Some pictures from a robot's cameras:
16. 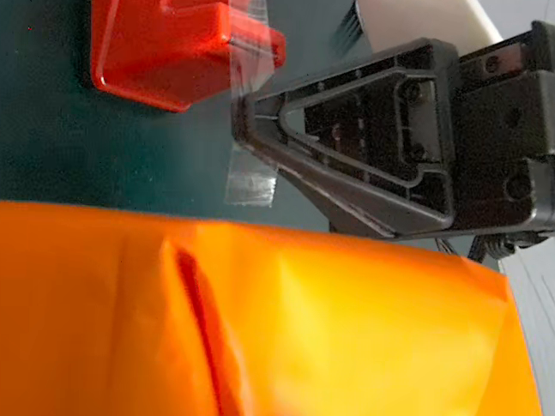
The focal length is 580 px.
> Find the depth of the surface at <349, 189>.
21.3 cm.
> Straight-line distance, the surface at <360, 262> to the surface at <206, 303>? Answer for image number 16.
4.3 cm.
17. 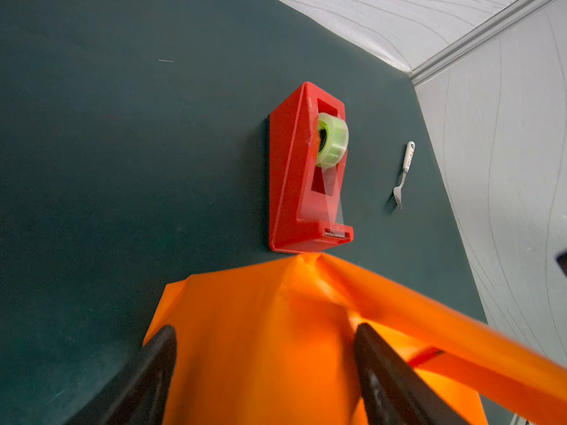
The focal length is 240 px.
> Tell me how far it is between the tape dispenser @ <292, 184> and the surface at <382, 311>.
15.3 cm.
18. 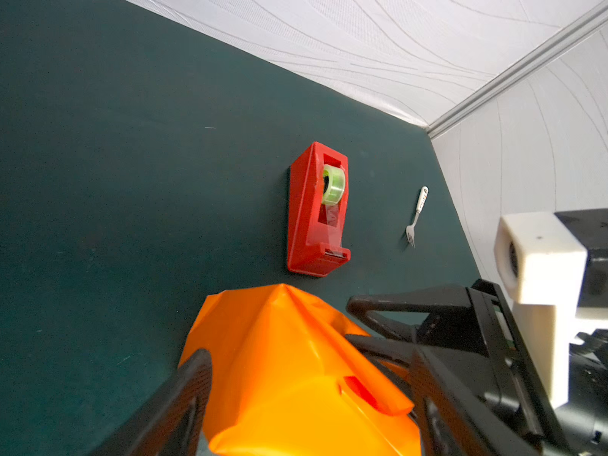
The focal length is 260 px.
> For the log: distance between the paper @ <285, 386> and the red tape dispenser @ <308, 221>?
19.0 cm.
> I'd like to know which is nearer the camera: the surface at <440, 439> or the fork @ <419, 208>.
The surface at <440, 439>.
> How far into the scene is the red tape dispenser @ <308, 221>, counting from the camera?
30.4 cm.
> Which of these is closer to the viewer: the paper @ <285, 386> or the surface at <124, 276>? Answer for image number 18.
The paper @ <285, 386>.
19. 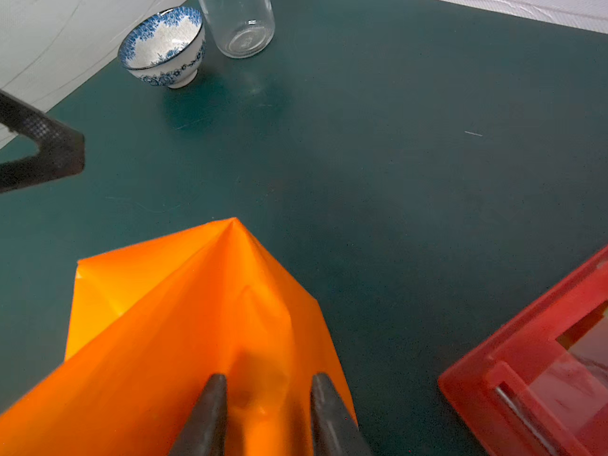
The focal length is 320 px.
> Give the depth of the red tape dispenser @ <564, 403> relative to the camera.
14.7 cm.
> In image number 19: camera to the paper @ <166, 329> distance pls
8.9 cm.
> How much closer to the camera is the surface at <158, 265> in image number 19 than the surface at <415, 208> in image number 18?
42.3 cm.
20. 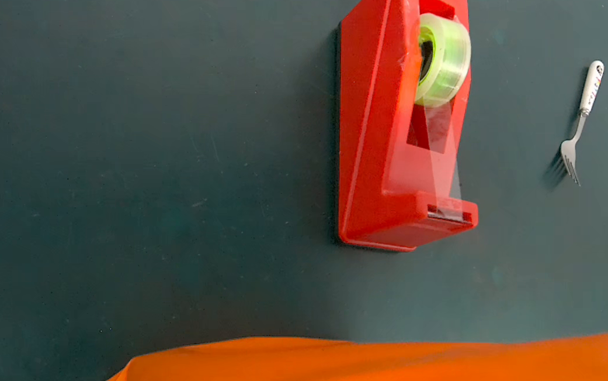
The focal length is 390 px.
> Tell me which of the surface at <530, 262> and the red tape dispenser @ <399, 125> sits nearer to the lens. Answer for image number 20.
The red tape dispenser @ <399, 125>.
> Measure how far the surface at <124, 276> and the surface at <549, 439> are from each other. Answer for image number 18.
30.1 cm.
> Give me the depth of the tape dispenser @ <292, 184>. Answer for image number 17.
22.8 cm.
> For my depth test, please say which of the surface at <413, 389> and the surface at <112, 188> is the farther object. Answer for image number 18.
The surface at <112, 188>.
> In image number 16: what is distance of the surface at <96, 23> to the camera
22.8 cm.
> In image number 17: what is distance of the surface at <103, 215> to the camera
16.0 cm.
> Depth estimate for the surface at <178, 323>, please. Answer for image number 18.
24.4 cm.
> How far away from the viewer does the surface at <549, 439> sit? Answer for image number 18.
11.9 cm.
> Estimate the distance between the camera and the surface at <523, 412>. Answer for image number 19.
14.8 cm.
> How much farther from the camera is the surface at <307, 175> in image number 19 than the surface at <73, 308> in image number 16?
22.0 cm.
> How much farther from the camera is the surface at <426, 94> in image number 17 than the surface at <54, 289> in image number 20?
45.2 cm.
